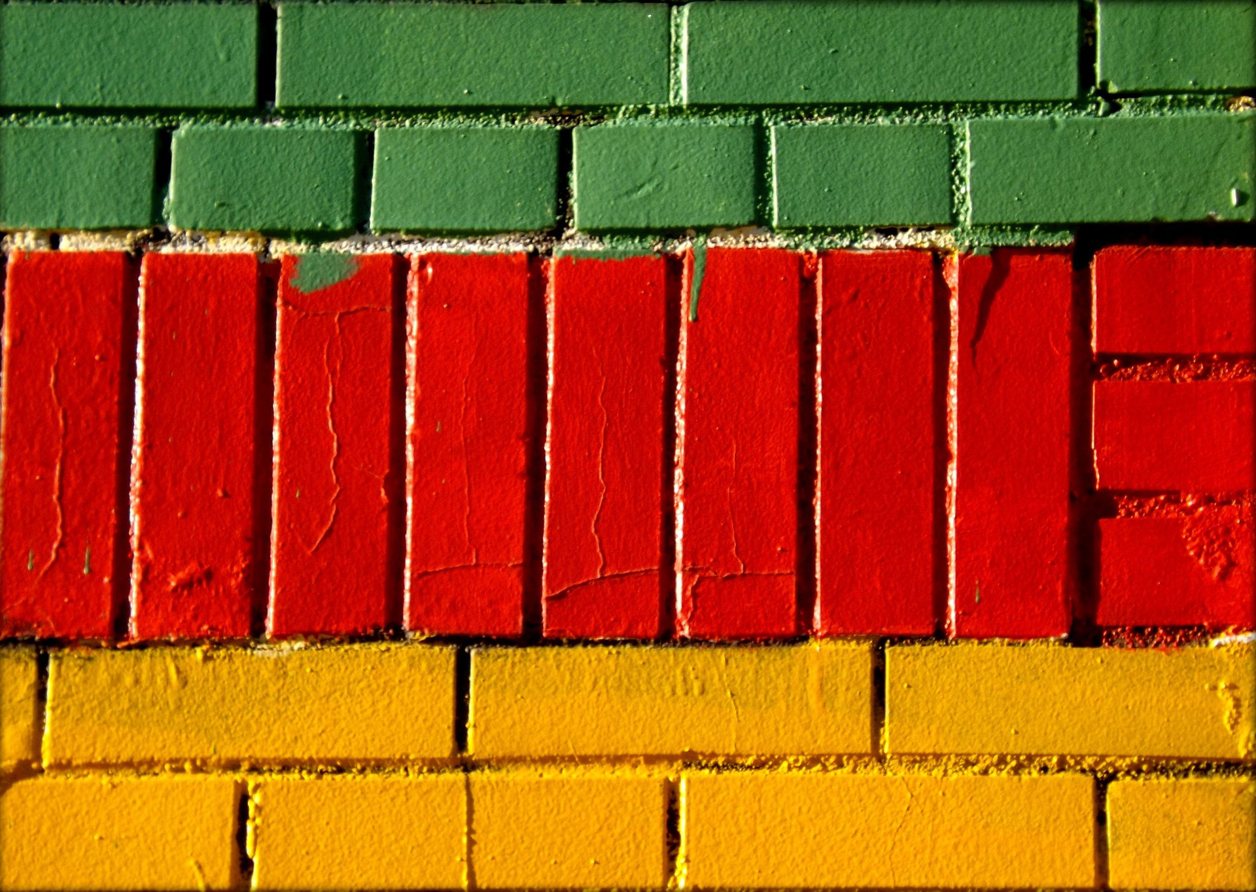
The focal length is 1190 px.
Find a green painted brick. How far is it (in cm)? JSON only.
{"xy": [465, 180], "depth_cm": 59.5}
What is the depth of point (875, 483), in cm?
58.6
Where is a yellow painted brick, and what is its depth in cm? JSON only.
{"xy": [251, 705], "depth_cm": 59.2}
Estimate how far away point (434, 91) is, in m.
0.596
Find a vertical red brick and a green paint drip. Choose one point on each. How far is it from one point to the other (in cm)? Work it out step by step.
Vertical red brick: at (738, 448), depth ≈ 58.5 cm
Green paint drip: at (697, 275), depth ≈ 58.9 cm
Offset across the image ≈ 8.8 cm
Depth offset = 58.9 − 58.5 = 0.4 cm
Total distance = √(offset across the image² + depth offset²) = √(8.8² + 0.4²) = 8.8 cm
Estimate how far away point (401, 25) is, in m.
0.598
